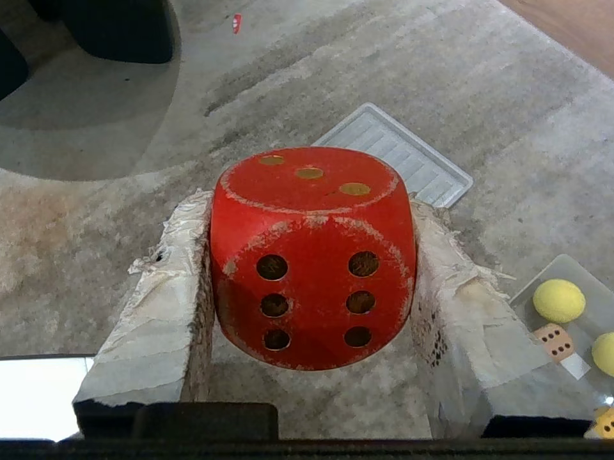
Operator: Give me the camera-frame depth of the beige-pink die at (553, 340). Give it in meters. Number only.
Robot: 0.605
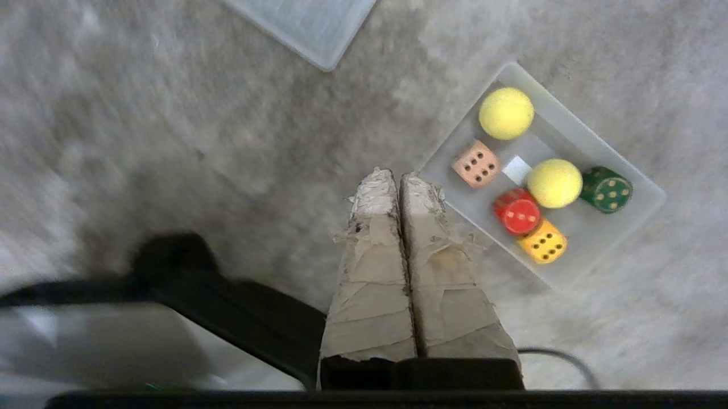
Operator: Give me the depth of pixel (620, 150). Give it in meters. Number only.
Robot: 0.494
